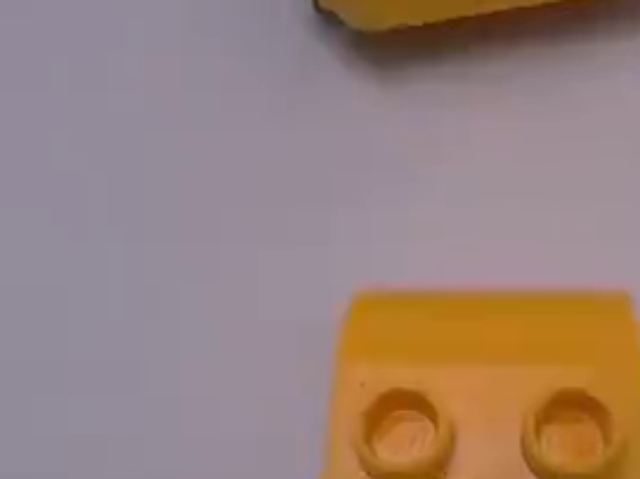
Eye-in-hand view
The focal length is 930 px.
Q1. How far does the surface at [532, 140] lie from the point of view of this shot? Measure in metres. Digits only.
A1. 0.132

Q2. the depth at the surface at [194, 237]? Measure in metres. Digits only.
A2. 0.136

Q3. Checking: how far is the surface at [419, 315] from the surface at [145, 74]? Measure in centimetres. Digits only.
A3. 7.4

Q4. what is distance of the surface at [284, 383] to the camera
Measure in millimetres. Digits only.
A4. 122

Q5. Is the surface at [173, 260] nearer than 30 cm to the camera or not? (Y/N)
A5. Y

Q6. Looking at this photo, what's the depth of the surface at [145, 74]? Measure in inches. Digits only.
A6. 6.0

